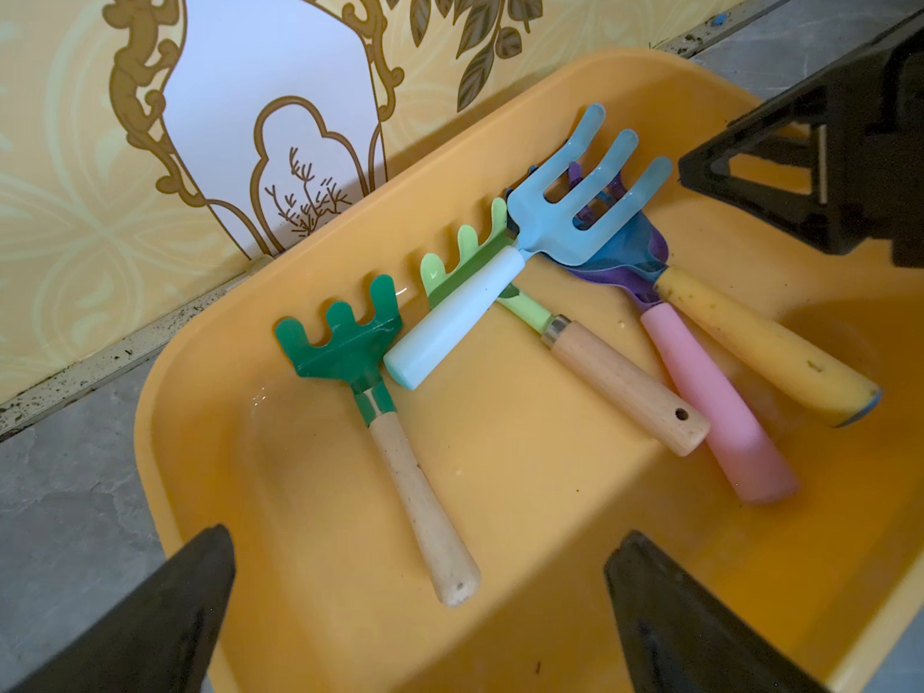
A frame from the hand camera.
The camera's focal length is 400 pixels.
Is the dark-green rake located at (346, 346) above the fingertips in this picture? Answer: yes
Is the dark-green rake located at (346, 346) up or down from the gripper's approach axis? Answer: down
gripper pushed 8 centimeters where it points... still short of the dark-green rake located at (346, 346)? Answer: yes
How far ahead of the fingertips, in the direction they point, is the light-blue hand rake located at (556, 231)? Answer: 19.1 centimeters
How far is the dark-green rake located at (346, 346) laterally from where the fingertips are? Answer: left 4.0 centimeters
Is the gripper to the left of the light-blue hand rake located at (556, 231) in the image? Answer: yes
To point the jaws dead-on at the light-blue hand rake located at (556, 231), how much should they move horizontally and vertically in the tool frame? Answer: right 9.2 centimeters, up 2.5 centimeters
